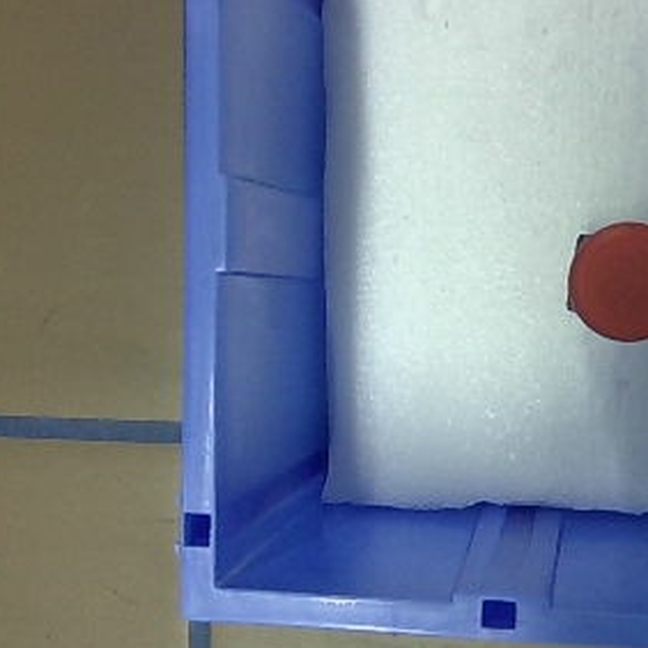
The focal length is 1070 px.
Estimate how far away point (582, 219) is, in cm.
41.5
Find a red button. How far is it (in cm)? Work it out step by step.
Position in the image: (628, 270)
Endpoints: (628, 224), (628, 341)
Apparent size = 341 − 224 = 117 px
Real size ≈ 3.7 cm
Depth = focal length × real size ÷ apparent size = 1070 × 3.7 ÷ 117 = 33.8 cm
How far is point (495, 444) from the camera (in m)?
0.425
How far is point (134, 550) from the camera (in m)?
0.479
